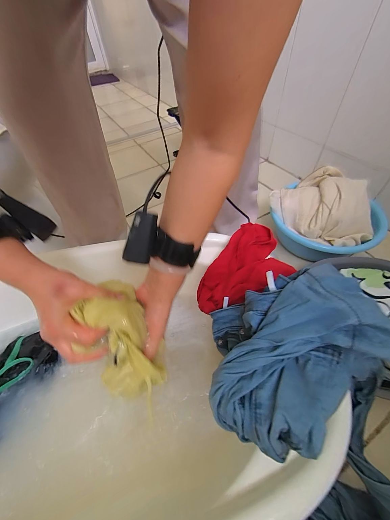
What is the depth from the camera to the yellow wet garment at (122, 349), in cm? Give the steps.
Edges: (94, 297), (152, 420)
Physical size across the line of sight ≈ 18.6 cm
Apparent size = √((152 - 94)² + (420 - 297)²) = 136 px
Focal length ≈ 210 px
Distance from the camera = focal length · physical size / apparent size = 210 · 18.6 / 136 = 28.7 cm
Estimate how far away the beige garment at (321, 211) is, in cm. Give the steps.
Edges: (270, 205), (370, 206)
Physical size across the line of sight ≈ 28.6 cm
Apparent size = √((370 - 270)² + (206 - 205)²) = 100 px
Distance from the camera = focal length · physical size / apparent size = 210 · 28.6 / 100 = 60.1 cm
